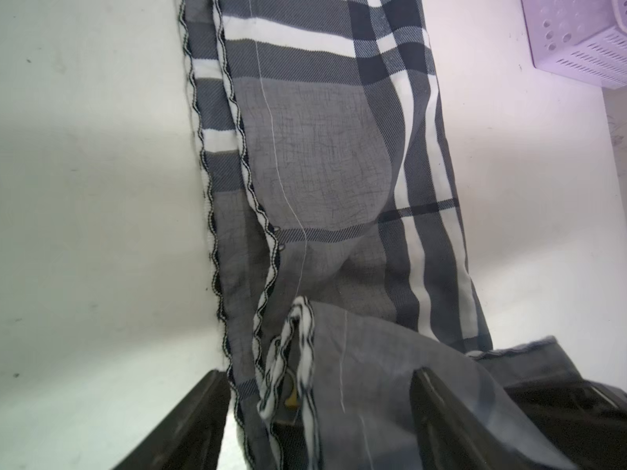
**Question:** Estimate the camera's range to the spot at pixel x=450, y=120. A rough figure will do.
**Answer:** Estimated at 25 centimetres.

